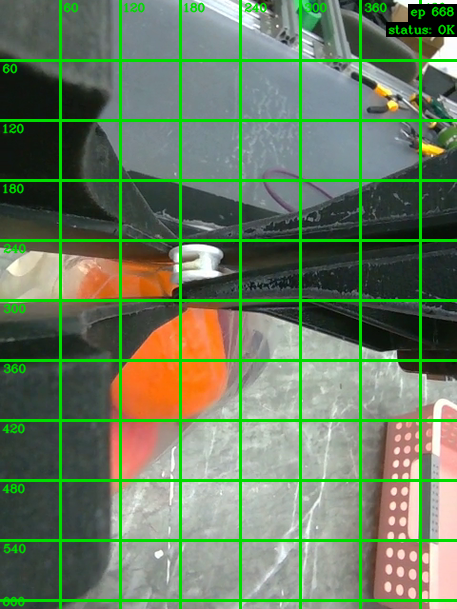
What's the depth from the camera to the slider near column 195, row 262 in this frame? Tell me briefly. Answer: The camera is 11.7cm from the slider near column 195, row 262.
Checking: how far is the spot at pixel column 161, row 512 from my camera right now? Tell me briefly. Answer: About 35.9cm.
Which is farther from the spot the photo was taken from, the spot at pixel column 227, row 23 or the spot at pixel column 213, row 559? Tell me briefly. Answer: It would be the spot at pixel column 227, row 23.
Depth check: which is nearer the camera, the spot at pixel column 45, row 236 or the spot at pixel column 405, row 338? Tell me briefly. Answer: The spot at pixel column 45, row 236.
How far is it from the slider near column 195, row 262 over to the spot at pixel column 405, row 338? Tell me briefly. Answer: ~7.5cm
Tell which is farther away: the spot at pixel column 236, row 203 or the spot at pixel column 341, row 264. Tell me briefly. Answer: The spot at pixel column 236, row 203, by depth.
